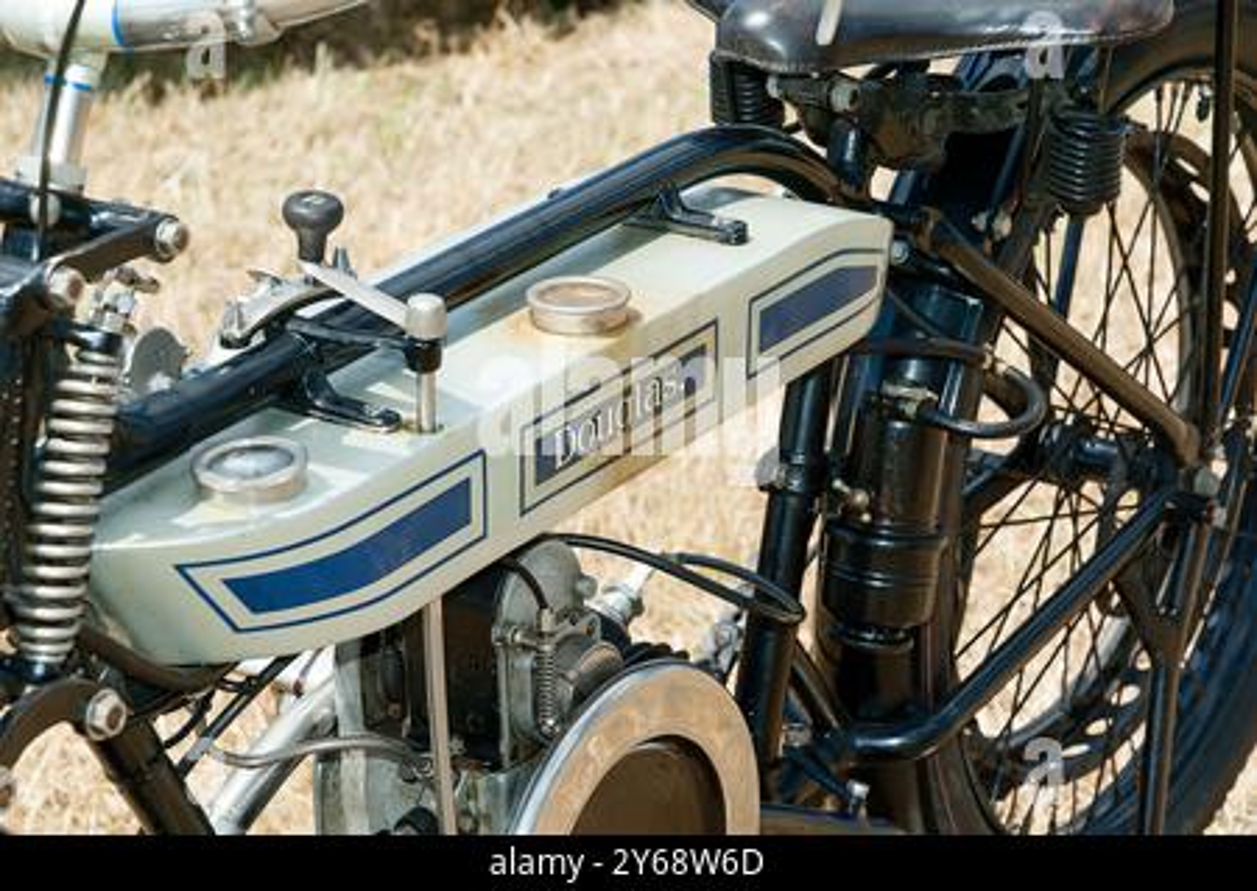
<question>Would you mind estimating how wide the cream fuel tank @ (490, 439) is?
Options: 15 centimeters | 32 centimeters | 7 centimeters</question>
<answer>15 centimeters</answer>
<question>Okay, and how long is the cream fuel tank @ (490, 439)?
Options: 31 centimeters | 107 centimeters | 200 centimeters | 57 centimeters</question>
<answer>57 centimeters</answer>
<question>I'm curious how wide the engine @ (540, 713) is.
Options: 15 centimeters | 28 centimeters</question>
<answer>28 centimeters</answer>
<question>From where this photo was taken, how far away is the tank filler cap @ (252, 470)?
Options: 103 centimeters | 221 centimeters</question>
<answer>221 centimeters</answer>
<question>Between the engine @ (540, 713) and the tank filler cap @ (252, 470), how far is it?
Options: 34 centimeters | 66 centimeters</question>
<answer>34 centimeters</answer>
